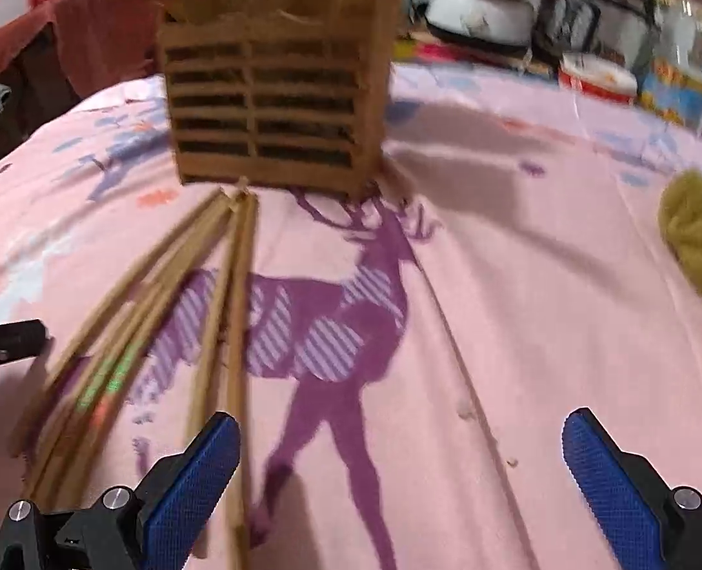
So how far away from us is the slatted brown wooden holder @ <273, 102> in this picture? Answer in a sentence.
The depth of the slatted brown wooden holder @ <273, 102> is 21.9 cm.
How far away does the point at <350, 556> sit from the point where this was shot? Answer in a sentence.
Seen from the camera, the point at <350, 556> lies at a depth of 10.3 cm.
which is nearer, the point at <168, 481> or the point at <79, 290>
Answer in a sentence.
For the point at <168, 481> versus the point at <79, 290>, closer to the camera is the point at <168, 481>.
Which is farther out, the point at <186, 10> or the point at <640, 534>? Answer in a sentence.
Between the point at <186, 10> and the point at <640, 534>, the greater distance from the camera belongs to the point at <186, 10>.
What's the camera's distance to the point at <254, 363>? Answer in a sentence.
Measured from the camera, the point at <254, 363> is 15.7 cm away.
